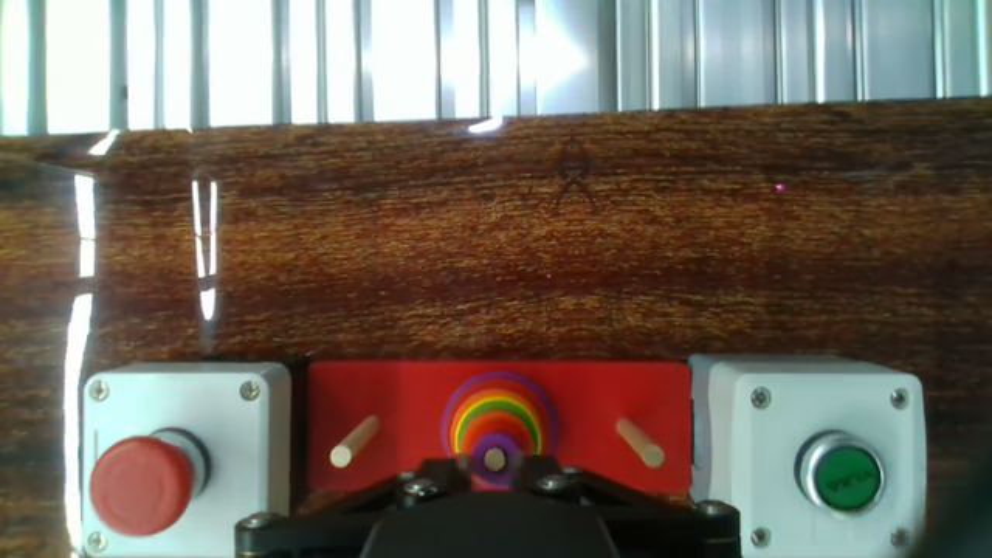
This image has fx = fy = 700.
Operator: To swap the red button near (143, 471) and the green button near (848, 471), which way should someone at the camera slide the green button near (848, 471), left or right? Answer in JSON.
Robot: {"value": "left"}
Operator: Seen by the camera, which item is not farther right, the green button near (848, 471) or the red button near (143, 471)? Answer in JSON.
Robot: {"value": "the red button"}
